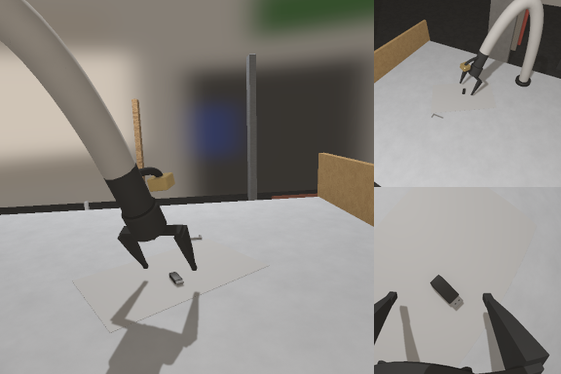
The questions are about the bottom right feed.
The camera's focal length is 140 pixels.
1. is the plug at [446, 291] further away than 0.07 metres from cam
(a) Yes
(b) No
(a)
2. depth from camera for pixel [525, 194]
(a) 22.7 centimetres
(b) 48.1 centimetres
(a)
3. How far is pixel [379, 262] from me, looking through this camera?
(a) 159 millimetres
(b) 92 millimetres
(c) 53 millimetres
(a)
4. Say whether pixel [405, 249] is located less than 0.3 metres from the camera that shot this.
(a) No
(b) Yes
(b)
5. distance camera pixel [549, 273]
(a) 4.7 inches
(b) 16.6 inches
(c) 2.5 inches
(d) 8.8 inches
(d)
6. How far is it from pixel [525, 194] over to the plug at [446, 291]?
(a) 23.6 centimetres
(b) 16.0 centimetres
(a)
